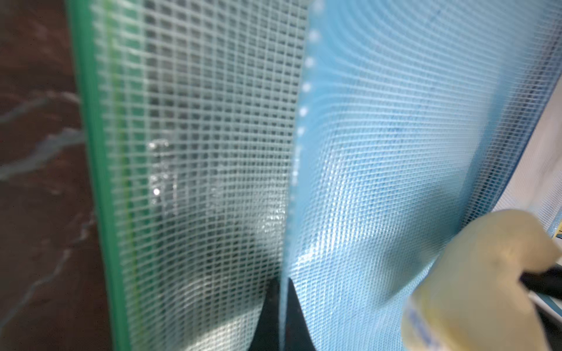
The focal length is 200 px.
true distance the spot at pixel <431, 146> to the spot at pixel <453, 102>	0.025 m
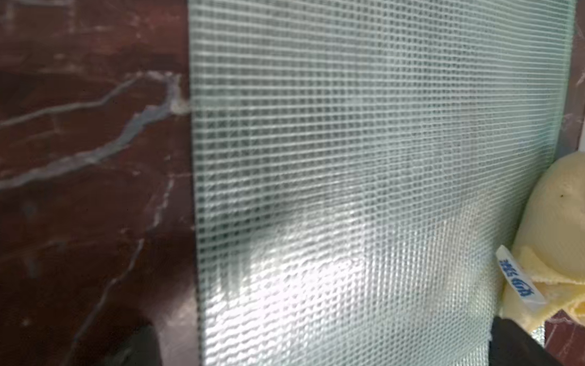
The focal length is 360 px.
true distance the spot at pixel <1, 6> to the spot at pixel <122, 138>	0.034 m
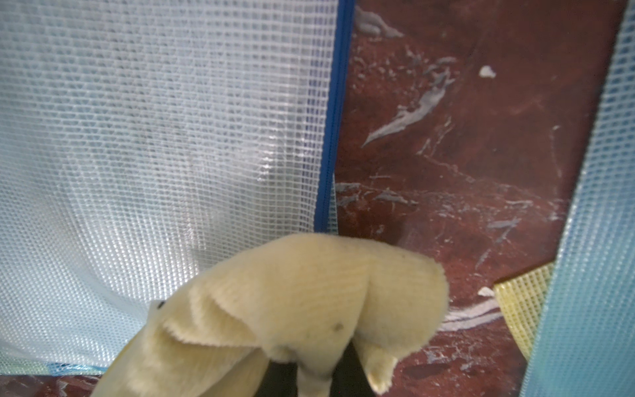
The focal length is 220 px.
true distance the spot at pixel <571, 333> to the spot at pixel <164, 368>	0.199 m
